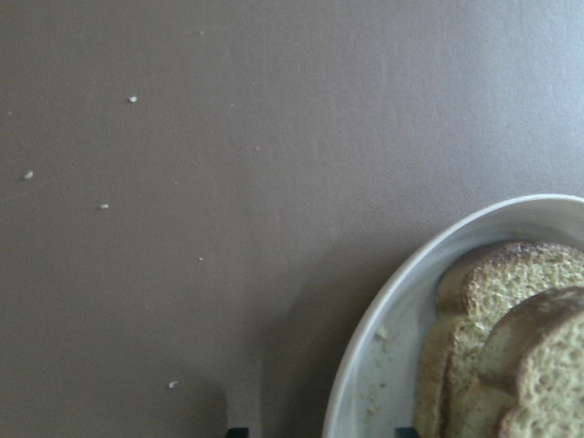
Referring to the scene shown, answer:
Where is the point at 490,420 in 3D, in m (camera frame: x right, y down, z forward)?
(0.064, 0.064, 0.137)

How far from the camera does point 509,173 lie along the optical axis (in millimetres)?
199

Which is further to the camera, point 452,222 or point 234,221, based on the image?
point 452,222

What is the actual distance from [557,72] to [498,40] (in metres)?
0.039

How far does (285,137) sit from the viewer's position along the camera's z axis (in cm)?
16.4

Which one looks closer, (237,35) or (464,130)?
(237,35)

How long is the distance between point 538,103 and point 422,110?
2.67 inches

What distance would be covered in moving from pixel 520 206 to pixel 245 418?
0.135 metres

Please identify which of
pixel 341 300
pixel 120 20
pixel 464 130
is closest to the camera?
pixel 120 20

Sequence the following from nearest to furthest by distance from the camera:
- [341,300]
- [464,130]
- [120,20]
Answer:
1. [120,20]
2. [341,300]
3. [464,130]

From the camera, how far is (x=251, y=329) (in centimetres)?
15.8

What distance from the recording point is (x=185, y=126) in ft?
0.498

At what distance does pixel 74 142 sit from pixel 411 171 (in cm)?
13.0

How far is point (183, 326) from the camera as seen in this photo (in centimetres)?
15.0

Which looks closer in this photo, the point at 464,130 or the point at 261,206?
the point at 261,206

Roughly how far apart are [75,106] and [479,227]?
158 millimetres

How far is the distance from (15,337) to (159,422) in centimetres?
5.5

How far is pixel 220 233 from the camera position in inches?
6.11

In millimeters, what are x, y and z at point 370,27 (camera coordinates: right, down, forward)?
(33, -81, 177)

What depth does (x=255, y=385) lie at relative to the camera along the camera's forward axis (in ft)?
0.519

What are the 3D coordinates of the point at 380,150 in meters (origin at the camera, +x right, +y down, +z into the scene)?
(0.037, -0.030, 0.177)

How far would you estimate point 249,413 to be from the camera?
0.157 metres

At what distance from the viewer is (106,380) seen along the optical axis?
14.2 cm
